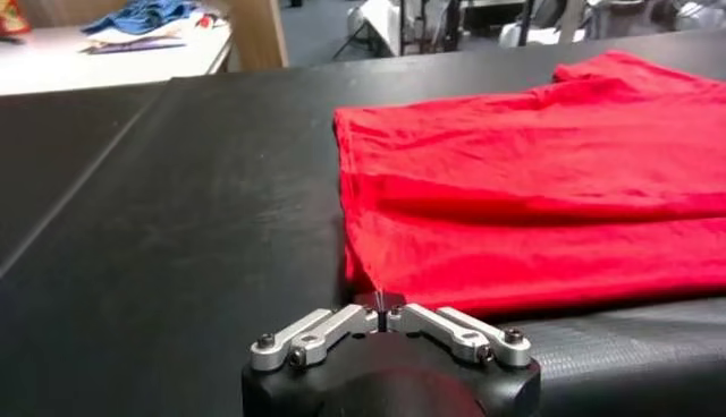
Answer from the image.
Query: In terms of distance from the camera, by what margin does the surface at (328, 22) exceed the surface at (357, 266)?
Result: approximately 406.0 cm
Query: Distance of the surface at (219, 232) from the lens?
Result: approximately 30.1 cm
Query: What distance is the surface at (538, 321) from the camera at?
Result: approximately 23.6 cm
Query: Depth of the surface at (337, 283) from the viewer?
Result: approximately 25.1 cm
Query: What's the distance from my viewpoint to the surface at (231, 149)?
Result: approximately 41.4 cm
